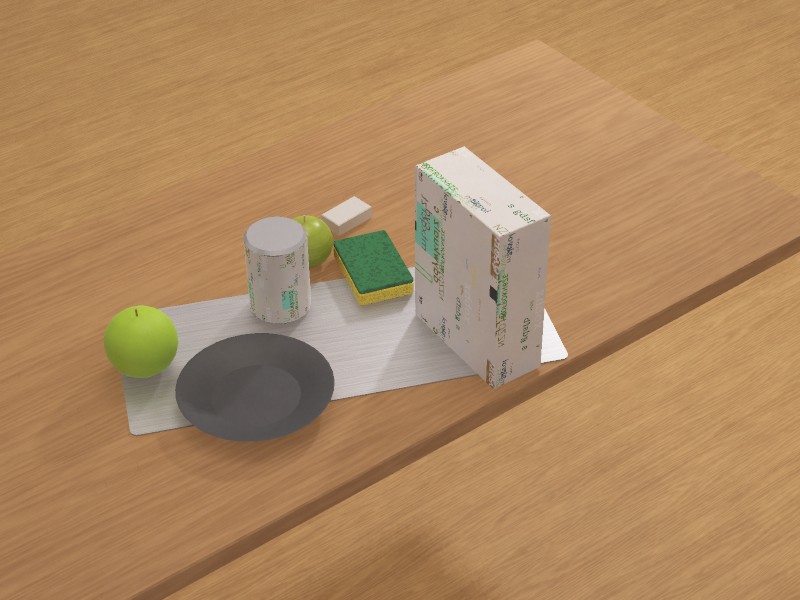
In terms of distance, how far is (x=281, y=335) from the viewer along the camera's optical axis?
1.709 m

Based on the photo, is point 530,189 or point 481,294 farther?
point 530,189

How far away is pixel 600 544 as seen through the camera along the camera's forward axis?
2387mm

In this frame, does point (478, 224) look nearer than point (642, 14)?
Yes

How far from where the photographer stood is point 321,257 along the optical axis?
1812 mm

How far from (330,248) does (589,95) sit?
54.0 cm

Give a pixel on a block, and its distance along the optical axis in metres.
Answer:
(347,215), 1.894 metres

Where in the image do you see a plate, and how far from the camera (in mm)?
[254,387], 1664 mm

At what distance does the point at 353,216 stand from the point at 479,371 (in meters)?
0.324

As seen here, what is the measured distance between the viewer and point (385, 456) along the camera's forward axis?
5.210 feet

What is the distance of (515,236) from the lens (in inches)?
60.62

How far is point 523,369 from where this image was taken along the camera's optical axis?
1.676 m

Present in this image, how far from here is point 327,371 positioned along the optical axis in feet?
5.455

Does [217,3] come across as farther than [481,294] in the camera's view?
Yes

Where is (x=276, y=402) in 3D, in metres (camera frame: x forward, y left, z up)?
(1.645, 0.138, -0.114)

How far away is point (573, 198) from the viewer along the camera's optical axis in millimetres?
1950

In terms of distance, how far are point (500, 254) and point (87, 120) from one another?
2039 millimetres

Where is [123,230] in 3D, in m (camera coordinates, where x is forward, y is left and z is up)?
(1.904, 0.357, 0.090)

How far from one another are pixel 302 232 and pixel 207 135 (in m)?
1.666
